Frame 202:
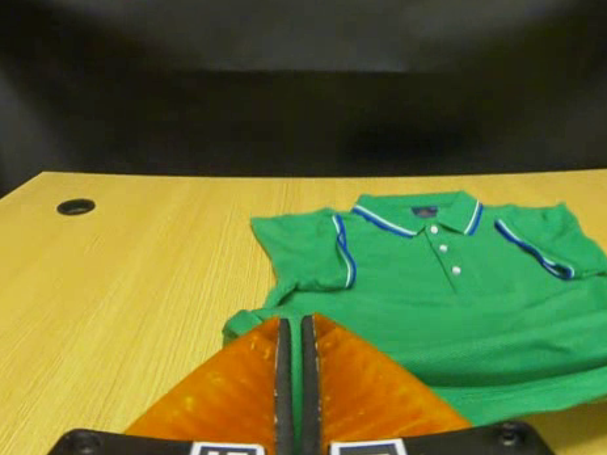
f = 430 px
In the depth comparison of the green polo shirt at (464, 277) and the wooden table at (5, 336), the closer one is the wooden table.
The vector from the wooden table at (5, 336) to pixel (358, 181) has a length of 542 mm.
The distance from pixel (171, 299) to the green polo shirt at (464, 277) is 280 mm.
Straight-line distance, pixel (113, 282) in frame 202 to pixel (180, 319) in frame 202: 98 mm.
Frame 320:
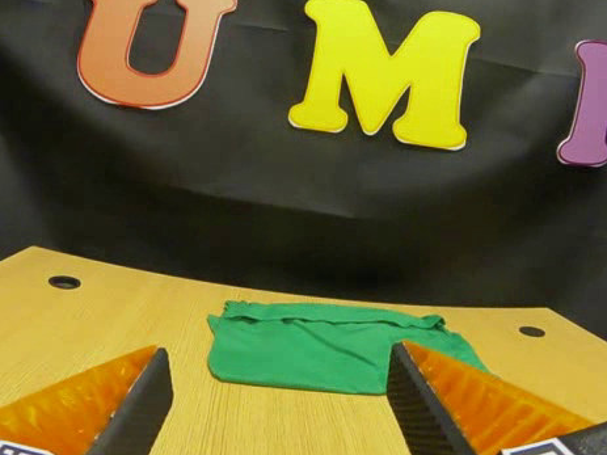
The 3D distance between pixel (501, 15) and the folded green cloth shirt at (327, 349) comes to 747 mm.
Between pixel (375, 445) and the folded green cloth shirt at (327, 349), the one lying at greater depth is the folded green cloth shirt at (327, 349).
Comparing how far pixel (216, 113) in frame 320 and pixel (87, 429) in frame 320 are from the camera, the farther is pixel (216, 113) in frame 320.
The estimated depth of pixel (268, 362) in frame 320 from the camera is 522 mm.
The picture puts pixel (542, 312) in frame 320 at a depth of 764 mm.
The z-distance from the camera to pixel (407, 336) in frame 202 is 311 mm.
